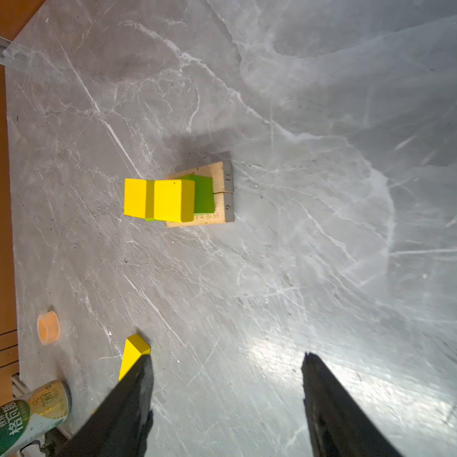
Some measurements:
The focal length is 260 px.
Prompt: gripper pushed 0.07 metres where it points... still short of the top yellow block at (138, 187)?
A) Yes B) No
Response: A

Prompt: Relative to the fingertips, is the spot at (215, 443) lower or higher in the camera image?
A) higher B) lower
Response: B

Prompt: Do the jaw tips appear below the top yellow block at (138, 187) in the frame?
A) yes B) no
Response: A

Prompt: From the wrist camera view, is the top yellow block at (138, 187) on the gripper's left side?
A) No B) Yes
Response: B

